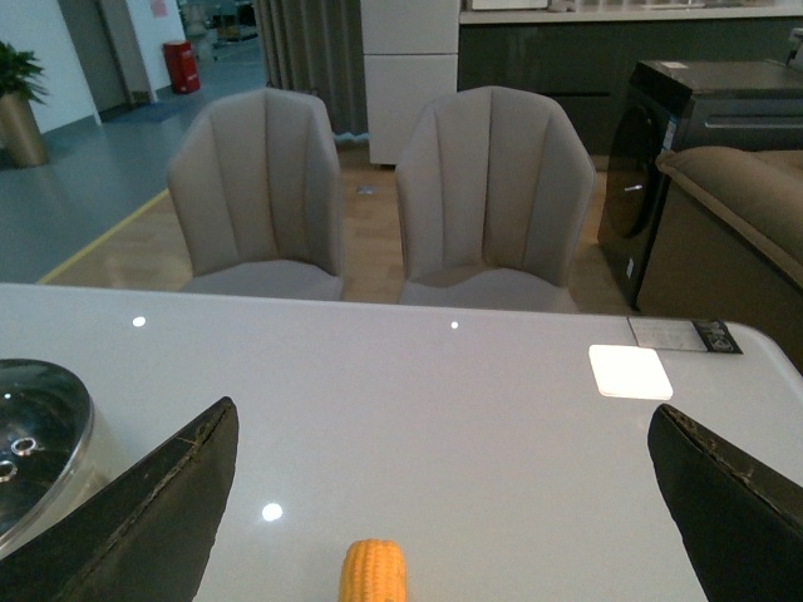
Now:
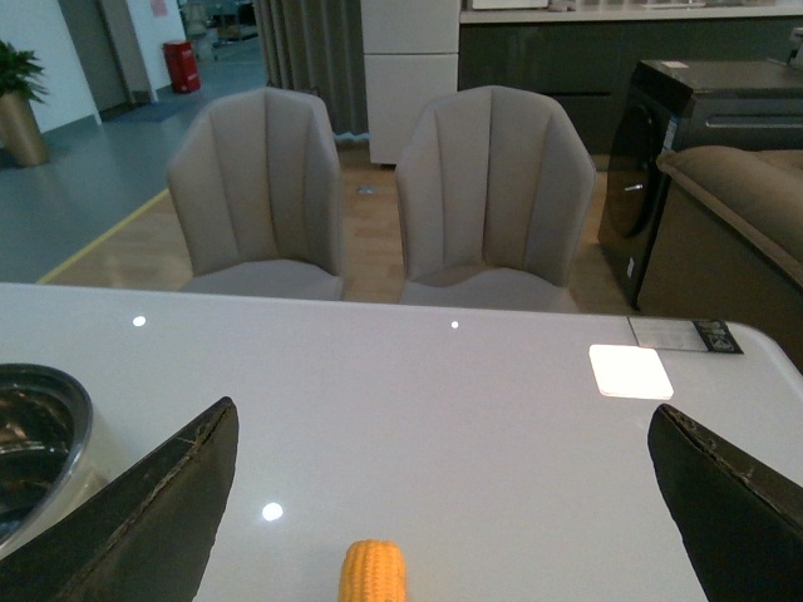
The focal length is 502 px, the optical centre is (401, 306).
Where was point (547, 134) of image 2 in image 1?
[547, 135]
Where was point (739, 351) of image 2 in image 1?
[739, 351]
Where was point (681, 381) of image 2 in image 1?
[681, 381]
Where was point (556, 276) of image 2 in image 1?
[556, 276]
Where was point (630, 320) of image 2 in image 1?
[629, 320]
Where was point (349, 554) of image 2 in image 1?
[349, 554]
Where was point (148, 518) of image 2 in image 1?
on the gripper
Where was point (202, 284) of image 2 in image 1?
[202, 284]
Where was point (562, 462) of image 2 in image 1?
[562, 461]
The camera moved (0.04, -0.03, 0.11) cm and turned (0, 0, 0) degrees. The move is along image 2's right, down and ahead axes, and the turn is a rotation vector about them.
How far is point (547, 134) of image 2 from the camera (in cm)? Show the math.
Same point in image 1: (547, 135)
Lens distortion: small
Without the rotation = (547, 135) rotated by (0, 0, 0) degrees = (547, 135)
Parallax in y = 135 − 134 = 1 px, too small to triangulate
Depth by eye ≈ 110.2 cm
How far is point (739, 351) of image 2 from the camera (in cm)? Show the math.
Same point in image 1: (739, 351)
Lens distortion: small
Without the rotation = (739, 351) rotated by (0, 0, 0) degrees = (739, 351)
Parallax in x = 739 − 739 = 0 px, too small to triangulate
Depth by eye ≈ 67.1 cm
